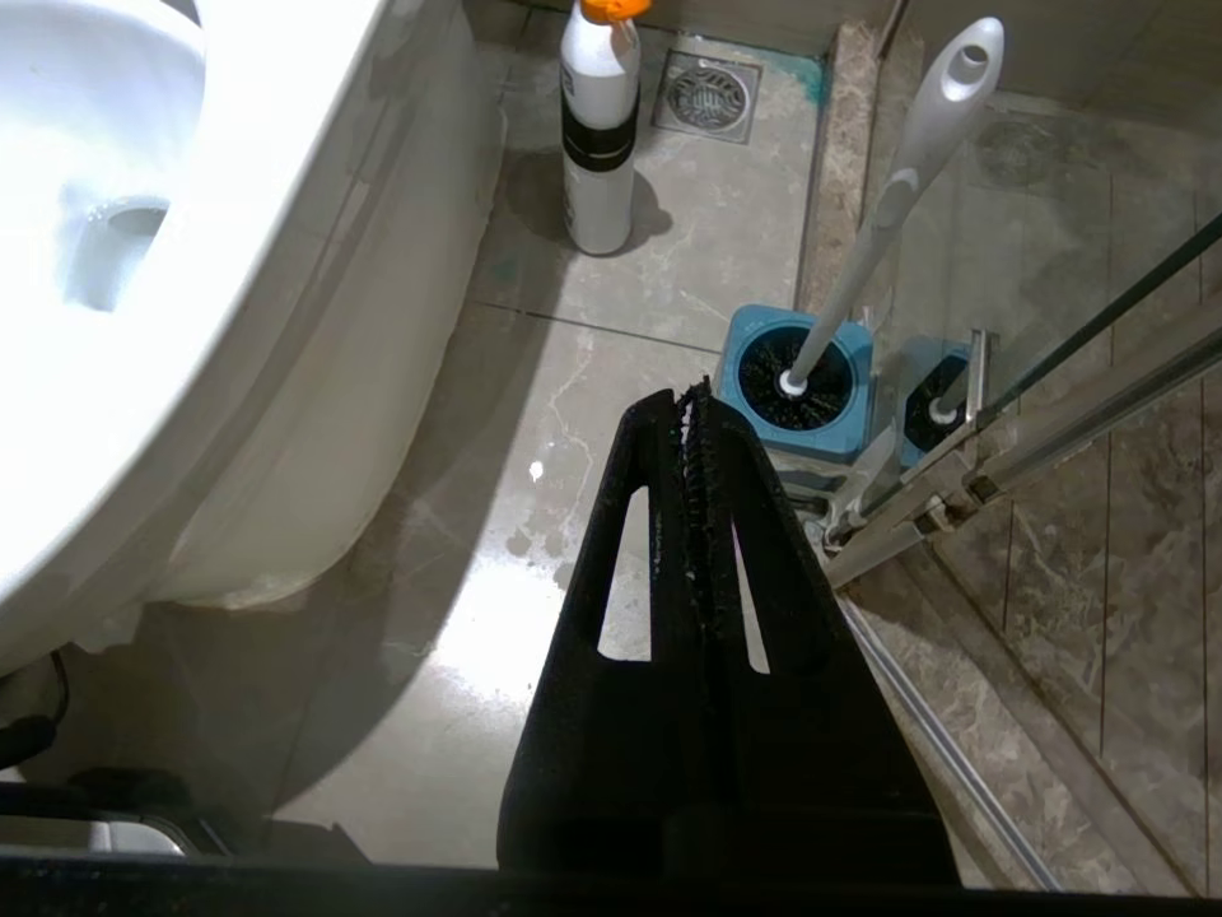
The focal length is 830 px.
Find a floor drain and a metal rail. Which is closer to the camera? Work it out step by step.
Floor drain: at (709, 92), depth ≈ 83.0 cm
Metal rail: at (1144, 387), depth ≈ 25.9 cm
Comparison: 25.9 < 83.0
Closer to the camera: metal rail
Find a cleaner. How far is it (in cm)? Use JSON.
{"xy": [597, 139], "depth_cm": 61.7}
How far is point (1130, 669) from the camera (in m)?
0.620
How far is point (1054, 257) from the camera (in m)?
0.327
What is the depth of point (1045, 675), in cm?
61.8
